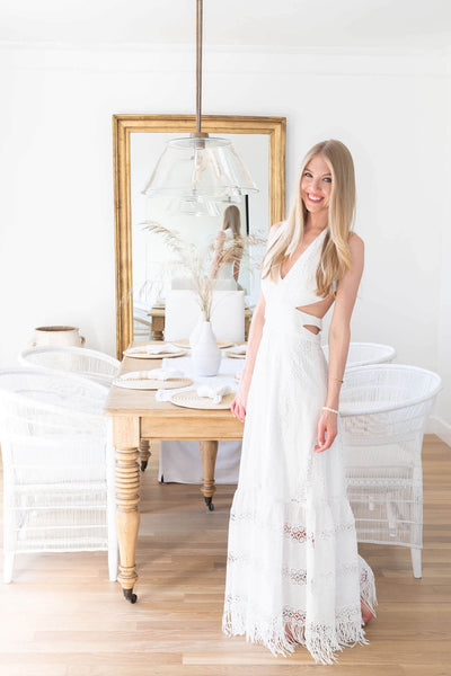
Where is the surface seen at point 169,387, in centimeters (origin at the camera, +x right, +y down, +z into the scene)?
(-22, 20, 278)

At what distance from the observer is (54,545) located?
8.69 feet

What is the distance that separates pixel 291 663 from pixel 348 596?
274 millimetres

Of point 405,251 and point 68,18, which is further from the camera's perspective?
point 405,251

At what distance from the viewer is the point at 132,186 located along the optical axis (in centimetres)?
464

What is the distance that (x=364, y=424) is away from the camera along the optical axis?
2.59 m

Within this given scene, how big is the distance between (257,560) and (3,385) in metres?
1.44

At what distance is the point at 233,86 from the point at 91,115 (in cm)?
97

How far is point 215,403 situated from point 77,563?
0.97 m

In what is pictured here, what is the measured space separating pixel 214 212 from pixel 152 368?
789 mm

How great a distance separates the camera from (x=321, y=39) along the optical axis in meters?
4.36

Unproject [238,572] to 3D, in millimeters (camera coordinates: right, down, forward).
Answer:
(43, 772, 2260)

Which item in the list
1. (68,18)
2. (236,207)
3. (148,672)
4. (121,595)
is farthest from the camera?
(236,207)

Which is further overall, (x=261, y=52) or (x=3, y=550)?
(x=261, y=52)

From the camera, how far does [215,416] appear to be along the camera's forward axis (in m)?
2.42

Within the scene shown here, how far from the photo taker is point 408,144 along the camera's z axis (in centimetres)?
471

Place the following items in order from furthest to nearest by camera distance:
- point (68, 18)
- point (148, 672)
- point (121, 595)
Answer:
point (68, 18) → point (121, 595) → point (148, 672)

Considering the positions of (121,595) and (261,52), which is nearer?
(121,595)

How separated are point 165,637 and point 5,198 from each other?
3271mm

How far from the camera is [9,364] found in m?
4.77

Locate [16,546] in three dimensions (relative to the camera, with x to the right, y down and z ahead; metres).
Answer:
(-0.81, 0.81, 2.65)

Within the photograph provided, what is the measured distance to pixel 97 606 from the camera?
8.22 ft

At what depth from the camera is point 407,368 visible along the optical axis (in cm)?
305
